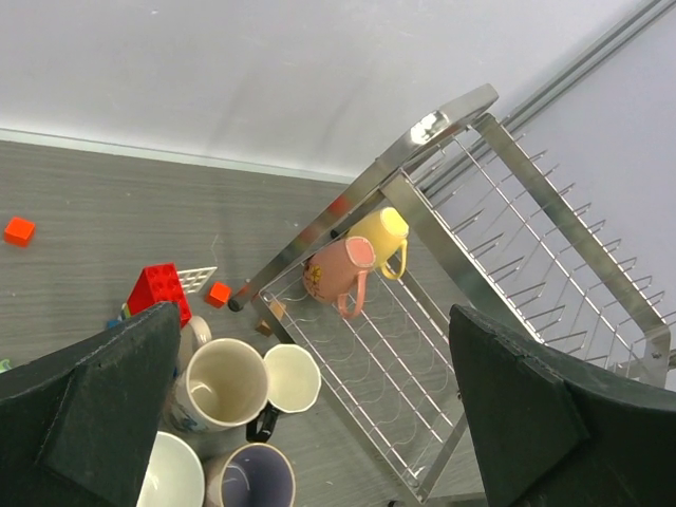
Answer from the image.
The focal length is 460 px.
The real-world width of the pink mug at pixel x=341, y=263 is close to 10 centimeters.
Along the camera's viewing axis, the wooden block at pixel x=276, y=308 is 69 centimeters out.
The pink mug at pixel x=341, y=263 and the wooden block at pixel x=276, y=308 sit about 13 centimeters from each other.
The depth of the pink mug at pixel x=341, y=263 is 65 centimeters.
